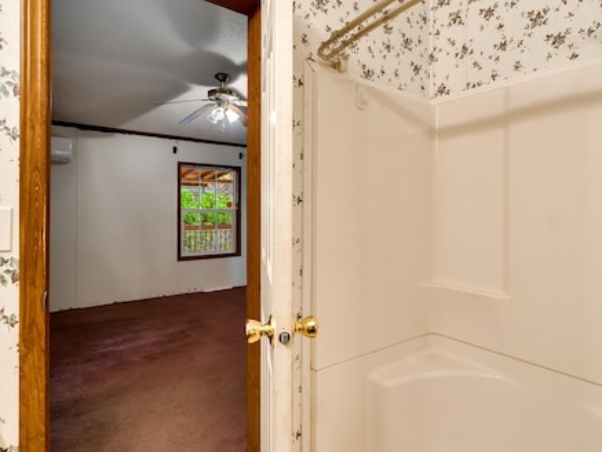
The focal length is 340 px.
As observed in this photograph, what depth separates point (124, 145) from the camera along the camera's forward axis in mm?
4780

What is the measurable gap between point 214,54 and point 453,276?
7.51ft

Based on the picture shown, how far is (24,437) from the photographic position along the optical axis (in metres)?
0.94

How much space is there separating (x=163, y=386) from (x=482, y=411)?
2.05 metres

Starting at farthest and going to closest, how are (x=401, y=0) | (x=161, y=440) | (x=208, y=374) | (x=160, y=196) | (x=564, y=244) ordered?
(x=160, y=196) > (x=208, y=374) > (x=161, y=440) > (x=401, y=0) > (x=564, y=244)

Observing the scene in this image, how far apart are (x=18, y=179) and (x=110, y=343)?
2900mm

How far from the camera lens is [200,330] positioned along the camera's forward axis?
12.2 ft

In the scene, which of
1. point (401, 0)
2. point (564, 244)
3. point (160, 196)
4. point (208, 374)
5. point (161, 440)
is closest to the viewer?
point (564, 244)

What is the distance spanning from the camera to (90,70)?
291cm

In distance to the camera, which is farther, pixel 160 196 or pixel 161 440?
pixel 160 196

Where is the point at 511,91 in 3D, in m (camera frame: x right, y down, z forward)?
(0.93, -0.60, 1.48)

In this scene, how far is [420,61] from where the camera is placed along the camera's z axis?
68.3 inches

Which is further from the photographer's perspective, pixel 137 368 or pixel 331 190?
pixel 137 368

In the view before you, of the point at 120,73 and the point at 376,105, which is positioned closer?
the point at 376,105

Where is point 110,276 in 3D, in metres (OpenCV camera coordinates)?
(-2.57, 0.67, 4.71)

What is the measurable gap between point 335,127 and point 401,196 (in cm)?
49

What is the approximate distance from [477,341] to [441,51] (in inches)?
57.1

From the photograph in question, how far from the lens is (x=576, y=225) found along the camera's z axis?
132 centimetres

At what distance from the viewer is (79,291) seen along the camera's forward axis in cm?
452

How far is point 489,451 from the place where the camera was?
1.45 metres

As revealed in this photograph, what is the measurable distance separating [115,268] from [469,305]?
180 inches

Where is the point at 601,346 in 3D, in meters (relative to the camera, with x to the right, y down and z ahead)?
(1.11, 0.44, 1.26)

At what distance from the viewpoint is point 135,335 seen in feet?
11.6
